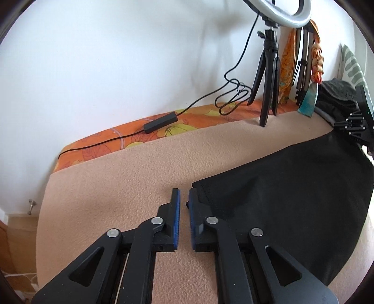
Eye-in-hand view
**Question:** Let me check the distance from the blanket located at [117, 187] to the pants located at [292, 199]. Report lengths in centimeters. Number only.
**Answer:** 24.1

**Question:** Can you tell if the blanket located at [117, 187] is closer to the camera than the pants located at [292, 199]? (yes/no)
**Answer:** No

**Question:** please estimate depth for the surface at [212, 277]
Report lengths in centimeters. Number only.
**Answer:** 10.2

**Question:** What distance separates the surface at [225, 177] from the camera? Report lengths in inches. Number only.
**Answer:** 6.6

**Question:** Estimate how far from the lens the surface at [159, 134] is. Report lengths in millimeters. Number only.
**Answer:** 269

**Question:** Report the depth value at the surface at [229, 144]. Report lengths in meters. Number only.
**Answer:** 0.232

